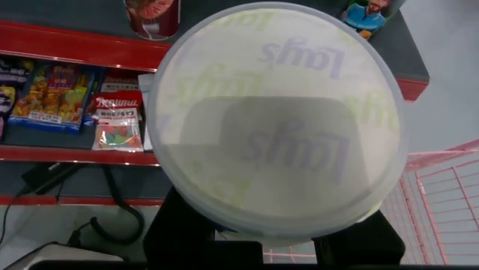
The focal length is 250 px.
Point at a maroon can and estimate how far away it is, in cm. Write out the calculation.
Position in the image: (153, 14)
Edges: (129, 20), (179, 20)
Apparent span = 179 - 129 = 50 px
Physical span ≈ 5.7 cm
Distance from the camera = focal length × physical span / apparent span = 250 × 5.7 / 50 = 28.5 cm
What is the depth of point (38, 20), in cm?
29.2
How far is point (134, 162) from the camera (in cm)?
69.0
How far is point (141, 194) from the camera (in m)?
1.013
